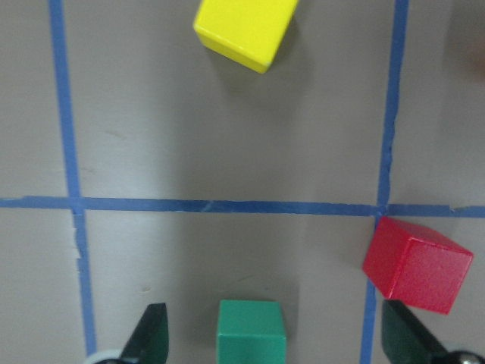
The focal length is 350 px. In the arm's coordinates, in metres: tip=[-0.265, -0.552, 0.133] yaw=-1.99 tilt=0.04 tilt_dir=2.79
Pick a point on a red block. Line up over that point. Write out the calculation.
Red block: pixel (417, 267)
Where the gripper would land: (260, 231)
Offset right in the image ≈ 0.104 m
Offset up in the image ≈ -0.012 m
Image right, in the arm's axes = (cos(yaw), sin(yaw)) = (cos(-1.99), sin(-1.99)) = (-0.407, -0.913)
Image up, in the arm's axes = (-sin(yaw), cos(yaw)) = (0.913, -0.407)
Move = offset right * image right + offset up * image up = 0.104 * (-0.407, -0.913) + (-0.012) * (0.913, -0.407) = (-0.053, -0.090) m
Target = tip + move = (-0.265, -0.552) + (-0.053, -0.090) = (-0.318, -0.642) m
Length of the move = sqrt((-0.053)^2 + (-0.090)^2) = 0.104 m
Already lined up (within 0.02 m)? 0.104 >= 0.02, so no
